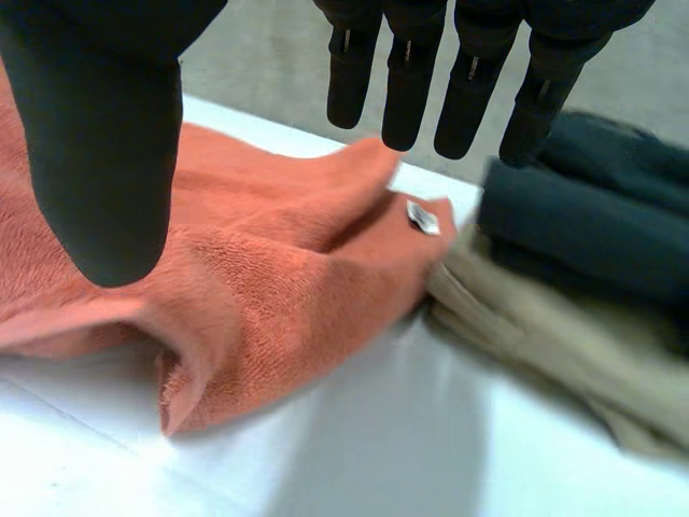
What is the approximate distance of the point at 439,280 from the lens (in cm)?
23.7

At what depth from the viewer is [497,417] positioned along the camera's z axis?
0.705 feet

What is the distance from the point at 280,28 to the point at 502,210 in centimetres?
54.9

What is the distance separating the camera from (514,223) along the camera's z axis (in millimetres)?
196

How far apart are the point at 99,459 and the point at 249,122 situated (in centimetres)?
56.3

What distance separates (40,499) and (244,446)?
0.227ft

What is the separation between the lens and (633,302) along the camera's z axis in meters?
0.205

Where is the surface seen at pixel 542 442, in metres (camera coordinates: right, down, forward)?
(0.099, 0.092, 0.207)

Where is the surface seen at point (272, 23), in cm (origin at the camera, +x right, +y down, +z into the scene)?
(-9.9, -34.0, 61.8)

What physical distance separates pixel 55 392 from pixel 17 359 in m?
0.028

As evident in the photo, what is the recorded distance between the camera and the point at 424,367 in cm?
23.7

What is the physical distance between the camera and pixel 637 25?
1.573 feet

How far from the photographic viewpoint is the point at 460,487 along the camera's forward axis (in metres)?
0.177

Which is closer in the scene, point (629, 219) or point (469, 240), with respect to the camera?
point (629, 219)

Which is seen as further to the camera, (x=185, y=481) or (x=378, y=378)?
(x=378, y=378)

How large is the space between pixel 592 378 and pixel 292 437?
0.469ft

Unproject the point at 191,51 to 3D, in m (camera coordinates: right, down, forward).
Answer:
(-0.241, -0.329, 0.679)

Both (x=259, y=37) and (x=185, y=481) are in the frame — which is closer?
(x=185, y=481)

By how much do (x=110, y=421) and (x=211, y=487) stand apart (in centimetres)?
5.1

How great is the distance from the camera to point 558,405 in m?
0.232

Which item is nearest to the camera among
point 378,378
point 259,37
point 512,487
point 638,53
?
point 512,487

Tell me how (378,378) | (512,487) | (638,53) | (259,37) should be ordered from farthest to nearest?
(259,37) > (638,53) > (378,378) > (512,487)

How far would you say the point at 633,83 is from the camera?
1.643 ft
